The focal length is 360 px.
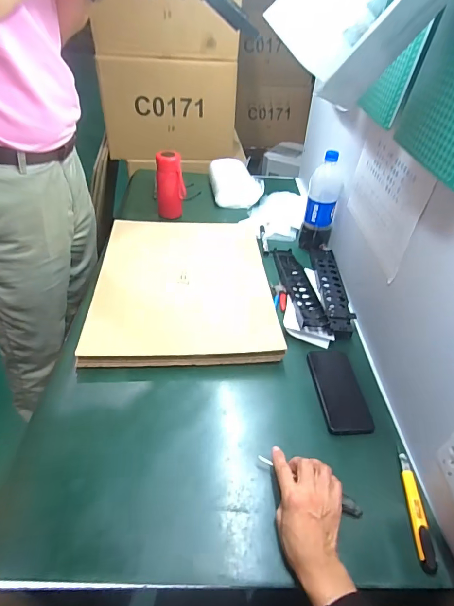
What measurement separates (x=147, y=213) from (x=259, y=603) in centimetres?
95.7

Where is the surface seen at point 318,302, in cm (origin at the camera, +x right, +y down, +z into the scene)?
(19.7, -0.1, 78.0)

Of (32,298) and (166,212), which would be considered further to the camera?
(166,212)

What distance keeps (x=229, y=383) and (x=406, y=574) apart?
35.4 centimetres

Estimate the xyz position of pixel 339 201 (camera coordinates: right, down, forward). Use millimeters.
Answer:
(283, -255, 913)

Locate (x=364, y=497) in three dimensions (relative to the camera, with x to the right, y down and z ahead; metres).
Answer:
(0.198, 0.281, 0.527)

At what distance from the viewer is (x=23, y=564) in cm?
43.0

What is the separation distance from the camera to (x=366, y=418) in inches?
24.39

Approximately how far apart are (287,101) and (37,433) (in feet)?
6.818

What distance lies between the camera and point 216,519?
0.492 meters

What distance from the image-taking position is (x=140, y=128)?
1.330m

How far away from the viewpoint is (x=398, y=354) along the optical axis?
24.74 inches

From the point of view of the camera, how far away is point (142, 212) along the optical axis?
1.102 meters

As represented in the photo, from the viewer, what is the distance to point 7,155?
737 millimetres

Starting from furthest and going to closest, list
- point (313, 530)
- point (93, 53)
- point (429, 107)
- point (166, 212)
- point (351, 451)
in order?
point (93, 53) → point (166, 212) → point (351, 451) → point (429, 107) → point (313, 530)

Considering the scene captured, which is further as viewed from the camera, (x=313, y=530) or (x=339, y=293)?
(x=339, y=293)

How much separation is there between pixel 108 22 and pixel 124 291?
941 millimetres

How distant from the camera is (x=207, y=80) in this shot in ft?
4.157

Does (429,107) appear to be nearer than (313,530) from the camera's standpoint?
No

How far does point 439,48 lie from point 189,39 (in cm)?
98.5

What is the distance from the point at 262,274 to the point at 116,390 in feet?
1.319

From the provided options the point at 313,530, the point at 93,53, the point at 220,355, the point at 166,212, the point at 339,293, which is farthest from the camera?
the point at 93,53

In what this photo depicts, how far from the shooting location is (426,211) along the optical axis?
54.4 cm
